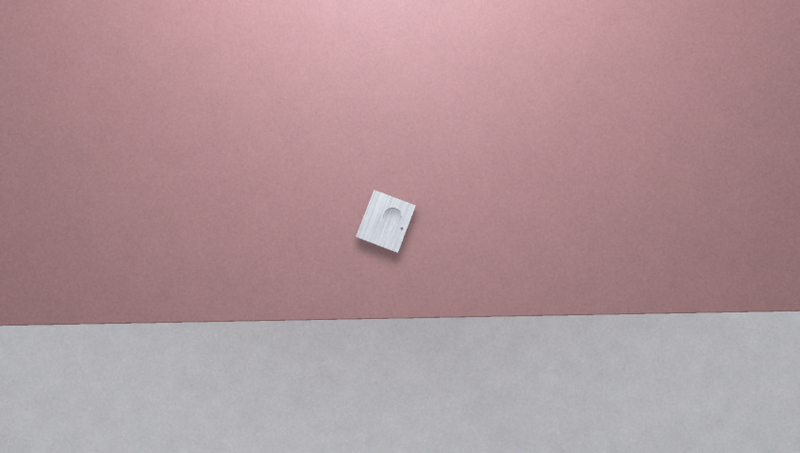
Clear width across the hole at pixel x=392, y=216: 32 mm
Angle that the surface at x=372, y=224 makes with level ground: 0°
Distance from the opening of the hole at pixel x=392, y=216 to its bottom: 7 mm
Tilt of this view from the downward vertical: 6°
